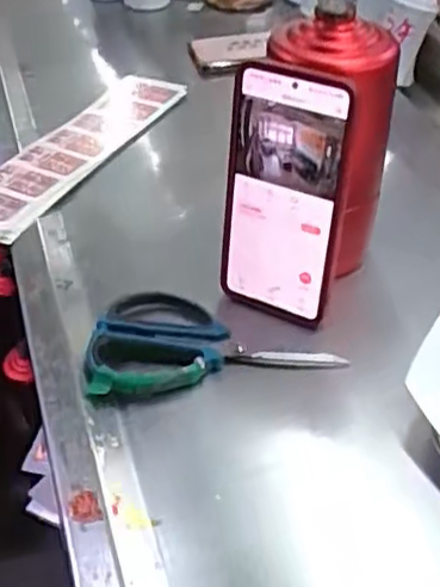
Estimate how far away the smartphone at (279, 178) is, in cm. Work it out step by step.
Edge pixels: (296, 67), (269, 314)
Actual span parallel to the image plane ≈ 16.1 cm
Span in pixels = √((296 − 269)² + (314 − 67)²) = 248 px
Focal length ≈ 740 px
Distance from the camera = focal length × actual span / span in pixels = 740 × 16.1 / 248 = 48.0 cm
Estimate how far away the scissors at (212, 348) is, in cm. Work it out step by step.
Edge pixels: (84, 361), (349, 361)
Actual span parallel to the image plane ≈ 17.7 cm
Span in pixels = 349 − 84 = 265 px
Distance from the camera = focal length × actual span / span in pixels = 740 × 17.7 / 265 = 49.4 cm
